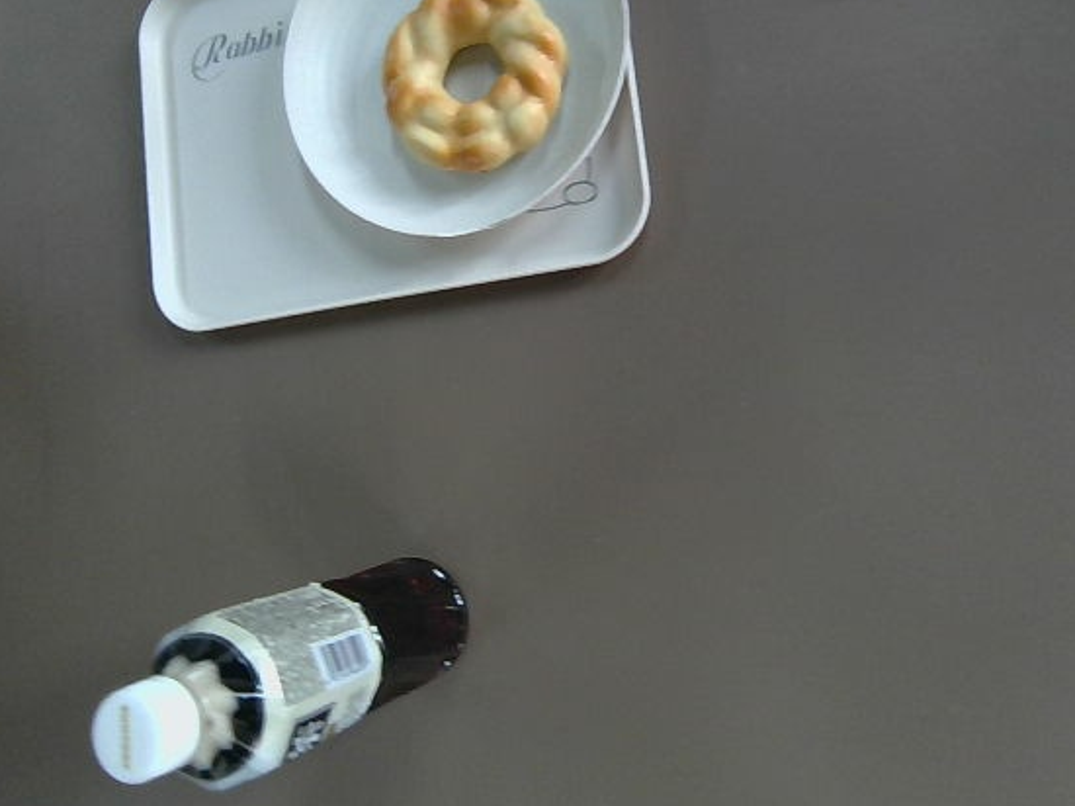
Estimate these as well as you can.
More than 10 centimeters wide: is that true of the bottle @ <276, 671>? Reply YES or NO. NO.
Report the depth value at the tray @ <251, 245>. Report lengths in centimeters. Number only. 54.5
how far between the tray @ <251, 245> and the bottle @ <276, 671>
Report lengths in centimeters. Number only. 29.3
